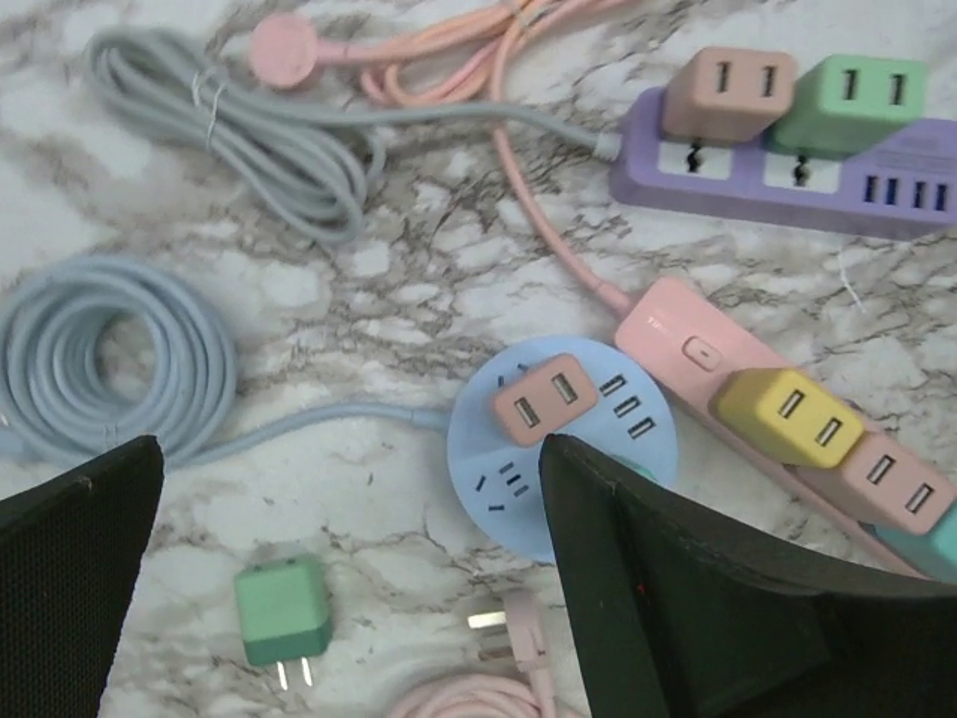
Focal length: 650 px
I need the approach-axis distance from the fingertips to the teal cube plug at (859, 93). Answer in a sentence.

The along-axis distance from the fingertips to the teal cube plug at (859, 93) works out to 0.165 m.

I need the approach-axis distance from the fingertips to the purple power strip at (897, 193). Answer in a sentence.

The along-axis distance from the fingertips to the purple power strip at (897, 193) works out to 0.169 m.

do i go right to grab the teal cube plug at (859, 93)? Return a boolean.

True

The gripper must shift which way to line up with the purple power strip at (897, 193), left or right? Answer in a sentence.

With the gripper as reference, the purple power strip at (897, 193) sits to the right.

